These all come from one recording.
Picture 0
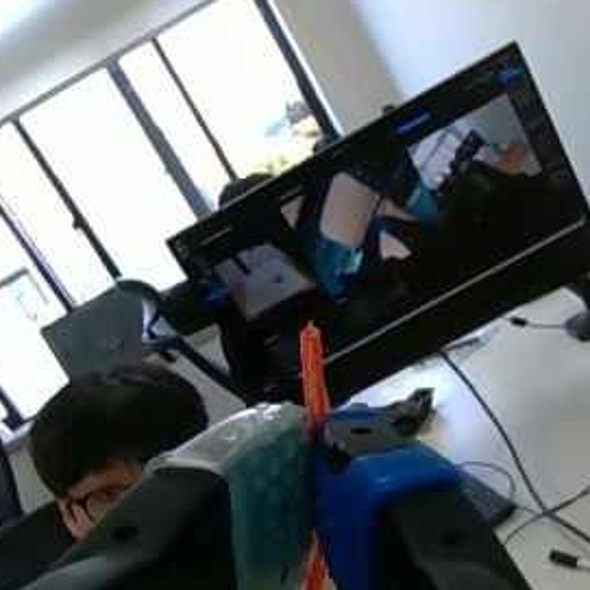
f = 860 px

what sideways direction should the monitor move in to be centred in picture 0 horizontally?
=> Left.
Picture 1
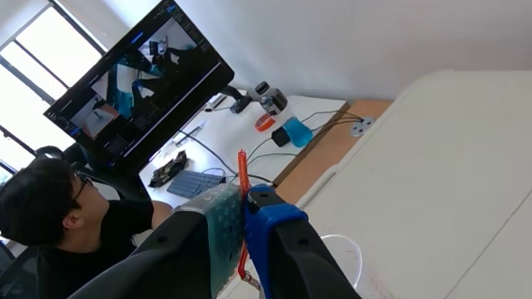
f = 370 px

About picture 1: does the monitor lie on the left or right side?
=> Left.
